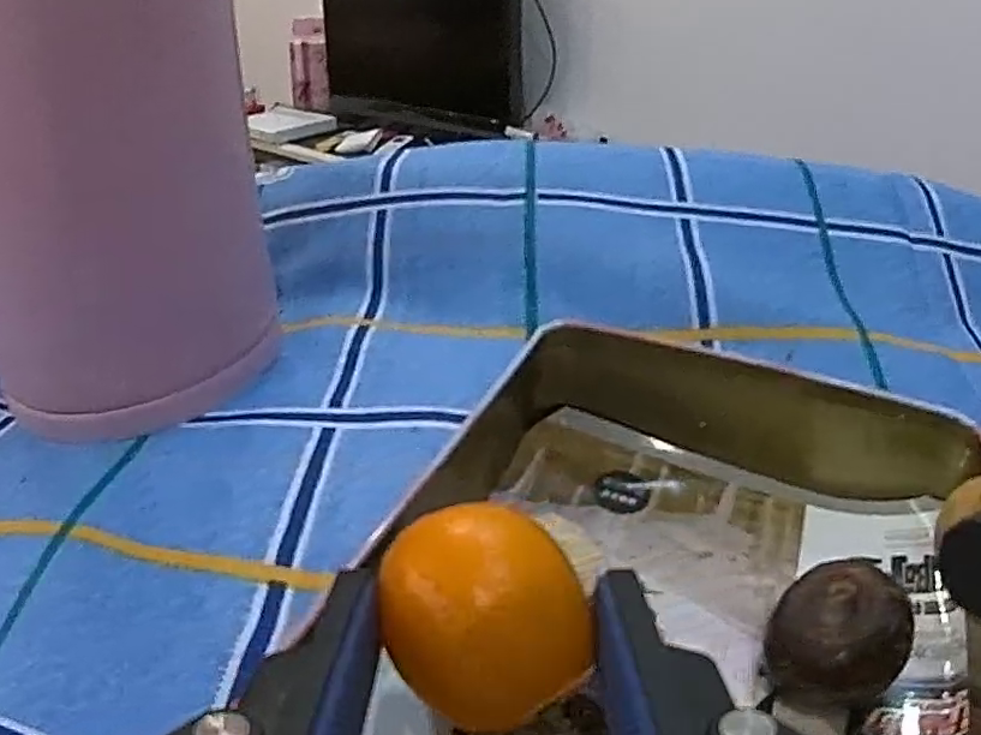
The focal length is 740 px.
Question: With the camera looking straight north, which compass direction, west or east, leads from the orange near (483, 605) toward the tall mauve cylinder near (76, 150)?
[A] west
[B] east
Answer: [A]

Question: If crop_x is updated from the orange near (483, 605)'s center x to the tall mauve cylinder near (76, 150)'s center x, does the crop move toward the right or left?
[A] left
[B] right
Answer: [A]

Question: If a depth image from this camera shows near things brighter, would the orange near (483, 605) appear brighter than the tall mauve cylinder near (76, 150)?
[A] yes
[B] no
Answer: [A]

